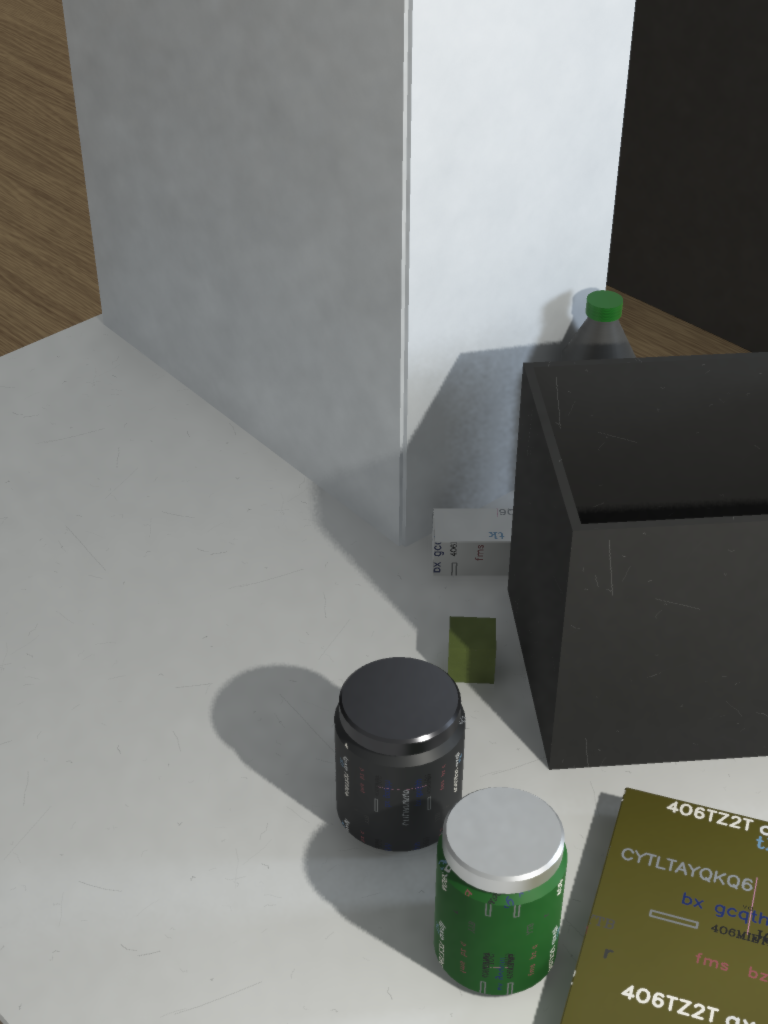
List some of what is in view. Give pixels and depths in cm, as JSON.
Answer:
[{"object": "block", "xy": [472, 649], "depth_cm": 114.3}]

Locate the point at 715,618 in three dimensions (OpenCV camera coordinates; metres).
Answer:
(0.222, 0.071, 1.016)

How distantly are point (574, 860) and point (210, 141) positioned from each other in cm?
66.0

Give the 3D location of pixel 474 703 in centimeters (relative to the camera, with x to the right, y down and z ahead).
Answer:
(6.8, 14.5, 114.7)

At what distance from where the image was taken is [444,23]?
1.036 m

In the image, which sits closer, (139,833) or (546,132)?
(139,833)

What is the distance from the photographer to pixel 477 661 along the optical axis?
1.150m

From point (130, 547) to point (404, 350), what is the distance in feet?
0.993

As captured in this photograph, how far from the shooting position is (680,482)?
46.83 inches

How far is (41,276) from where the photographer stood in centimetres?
357.9

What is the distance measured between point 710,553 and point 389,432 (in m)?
0.341

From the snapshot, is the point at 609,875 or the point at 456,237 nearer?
the point at 609,875

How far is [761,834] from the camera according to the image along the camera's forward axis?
1.009 metres

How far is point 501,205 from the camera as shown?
45.83 inches

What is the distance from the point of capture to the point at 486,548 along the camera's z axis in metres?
1.246

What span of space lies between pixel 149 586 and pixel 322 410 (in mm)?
212

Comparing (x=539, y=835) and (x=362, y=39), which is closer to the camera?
(x=539, y=835)

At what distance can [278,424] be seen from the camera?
4.516 ft
